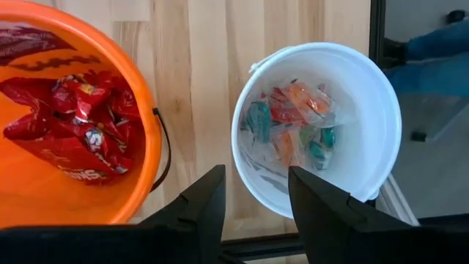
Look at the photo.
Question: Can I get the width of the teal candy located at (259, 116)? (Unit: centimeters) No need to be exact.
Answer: It measures about 3 centimeters.

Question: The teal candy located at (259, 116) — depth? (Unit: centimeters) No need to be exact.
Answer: It's 25 centimeters away.

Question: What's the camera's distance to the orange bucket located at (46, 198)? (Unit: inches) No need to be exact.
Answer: That's 8 inches.

